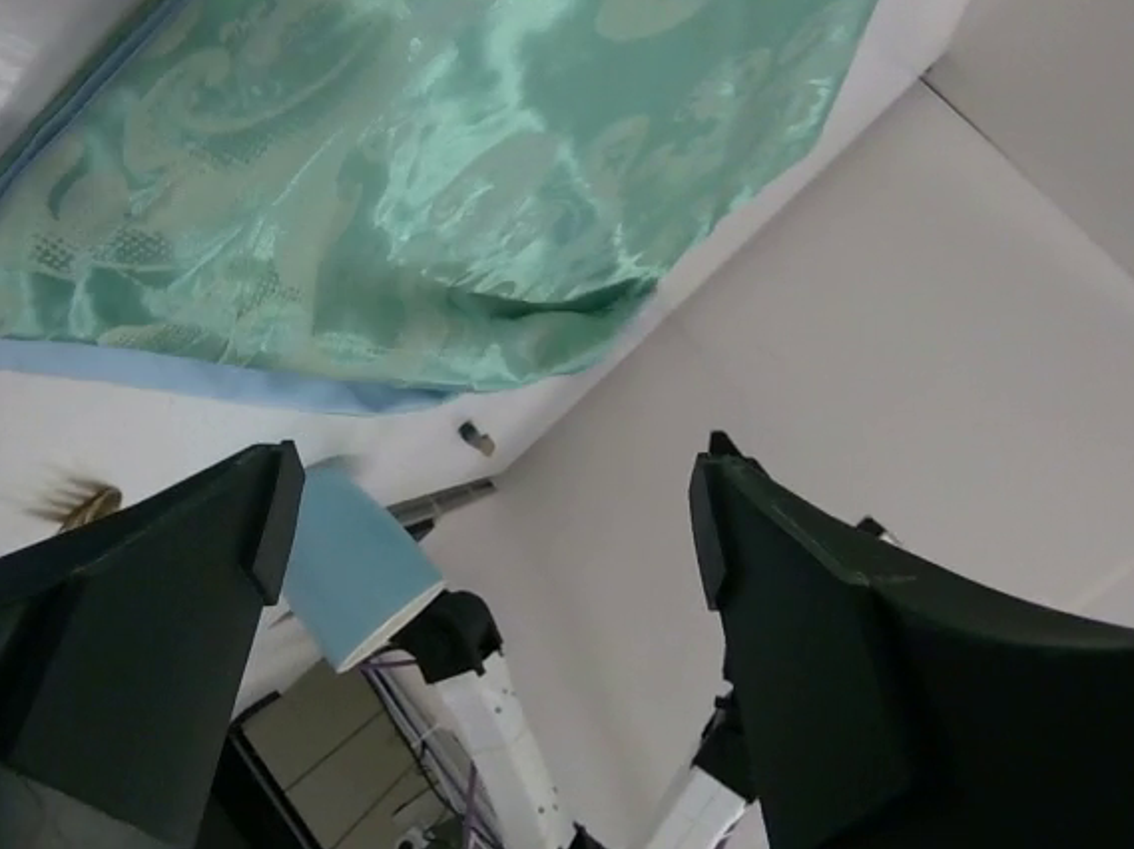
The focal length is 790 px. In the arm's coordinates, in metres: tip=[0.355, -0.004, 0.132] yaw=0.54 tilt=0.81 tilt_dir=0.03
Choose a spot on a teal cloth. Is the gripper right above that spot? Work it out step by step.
Teal cloth: pixel (417, 142)
Spot straight below the gripper: (163, 102)
Gap right in the picture ≈ 0.064 m
Gap up in the picture ≈ -0.078 m
Picture right, in the arm's axes = (cos(yaw), sin(yaw)) = (cos(0.54), sin(0.54)) = (0.858, 0.514)
Picture up, in the arm's axes = (-sin(yaw), cos(yaw)) = (-0.514, 0.858)
Move = gap right × picture right + gap up × picture up = 0.064 × (0.858, 0.514) + (-0.078) × (-0.514, 0.858) = (0.095, -0.034) m
New position = tip + move = (0.355, -0.004) + (0.095, -0.034) = (0.450, -0.038) m
Length of the move = √(0.095² + (-0.034)²) = 0.101 m
Lined up (within 0.02 m)? 0.101 ≥ 0.02, so no
